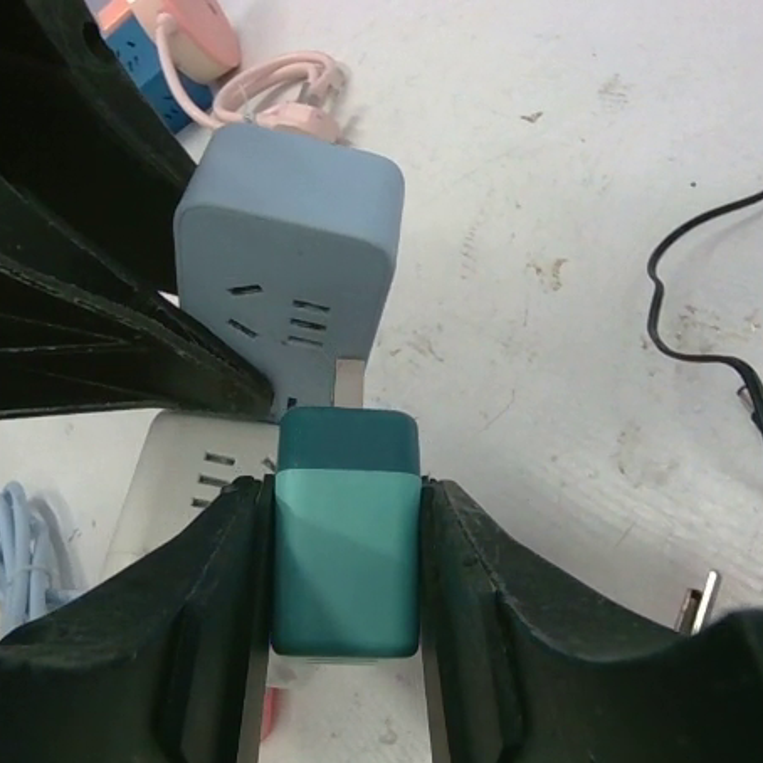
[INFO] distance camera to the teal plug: 13 cm.
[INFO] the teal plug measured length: 4 cm.
